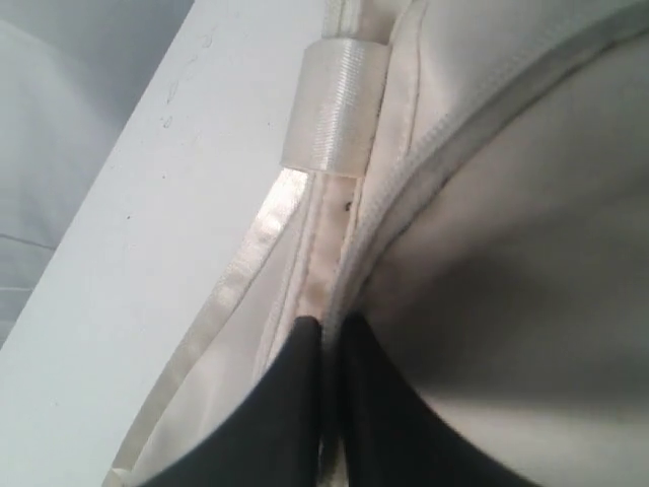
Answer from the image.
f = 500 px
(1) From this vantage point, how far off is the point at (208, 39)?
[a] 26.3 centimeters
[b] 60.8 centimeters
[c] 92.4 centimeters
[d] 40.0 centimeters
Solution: d
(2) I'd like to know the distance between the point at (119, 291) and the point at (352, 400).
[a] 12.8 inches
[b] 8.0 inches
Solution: a
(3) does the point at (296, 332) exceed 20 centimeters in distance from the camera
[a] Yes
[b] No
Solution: b
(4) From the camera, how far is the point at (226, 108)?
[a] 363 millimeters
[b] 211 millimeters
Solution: a
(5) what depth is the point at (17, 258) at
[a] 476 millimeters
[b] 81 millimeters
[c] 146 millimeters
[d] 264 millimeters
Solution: a
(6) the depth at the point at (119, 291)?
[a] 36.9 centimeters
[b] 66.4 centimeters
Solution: a
